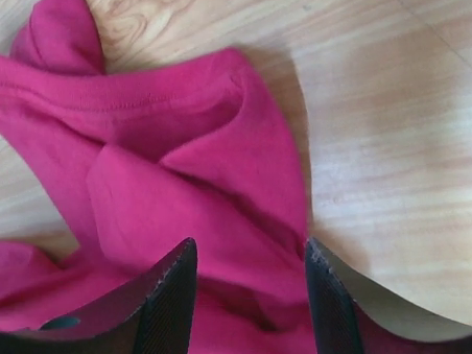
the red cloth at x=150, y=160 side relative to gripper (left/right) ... left
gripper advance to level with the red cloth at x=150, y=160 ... 0.07 m
